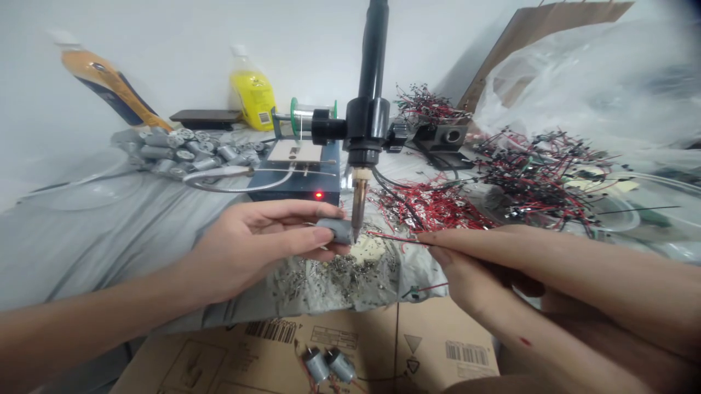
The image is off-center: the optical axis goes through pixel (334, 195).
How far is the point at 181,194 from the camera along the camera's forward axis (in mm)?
282

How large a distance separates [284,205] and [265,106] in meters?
0.41

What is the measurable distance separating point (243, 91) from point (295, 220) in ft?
1.37

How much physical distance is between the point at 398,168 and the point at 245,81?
39.8 cm

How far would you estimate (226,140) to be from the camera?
1.304ft

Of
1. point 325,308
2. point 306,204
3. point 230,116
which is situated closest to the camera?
point 306,204

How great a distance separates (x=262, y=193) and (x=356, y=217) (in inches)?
5.67

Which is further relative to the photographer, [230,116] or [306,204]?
[230,116]

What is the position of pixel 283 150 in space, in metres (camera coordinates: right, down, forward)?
(-0.067, -0.078, 0.226)

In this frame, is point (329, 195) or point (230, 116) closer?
point (329, 195)

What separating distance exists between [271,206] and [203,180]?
23.8 cm

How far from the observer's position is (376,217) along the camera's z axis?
10.05 inches

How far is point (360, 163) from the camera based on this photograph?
0.11 m

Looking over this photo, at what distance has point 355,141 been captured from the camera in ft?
0.35

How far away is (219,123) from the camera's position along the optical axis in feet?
1.48

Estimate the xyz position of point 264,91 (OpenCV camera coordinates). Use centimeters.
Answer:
(-15.6, -30.6, 38.4)

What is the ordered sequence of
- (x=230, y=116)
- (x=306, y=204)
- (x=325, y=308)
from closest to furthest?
(x=306, y=204) < (x=325, y=308) < (x=230, y=116)

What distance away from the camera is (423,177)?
33.1 cm

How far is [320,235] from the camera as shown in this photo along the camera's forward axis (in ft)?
0.40

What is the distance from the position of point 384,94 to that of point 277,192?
1.599 ft

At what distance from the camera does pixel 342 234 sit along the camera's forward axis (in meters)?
0.12

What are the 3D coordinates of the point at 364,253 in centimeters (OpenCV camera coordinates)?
(3.6, 9.5, 21.5)
